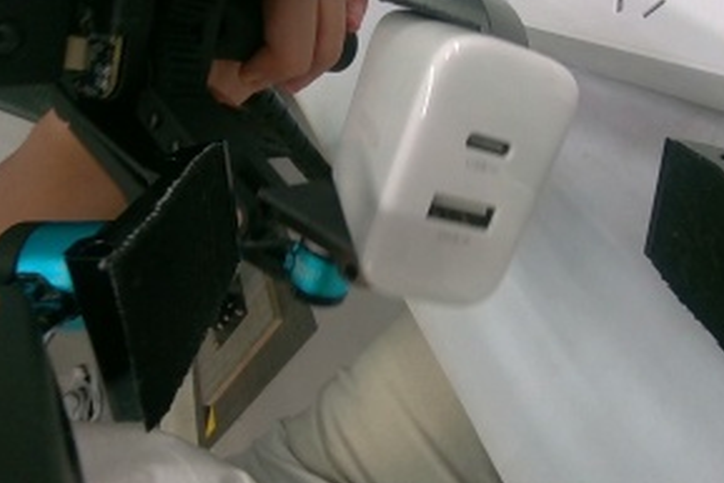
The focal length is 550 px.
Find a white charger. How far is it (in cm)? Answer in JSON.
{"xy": [464, 101], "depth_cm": 8.7}
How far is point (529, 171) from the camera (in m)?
0.093
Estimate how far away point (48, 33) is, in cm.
13.6
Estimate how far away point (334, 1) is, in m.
0.189
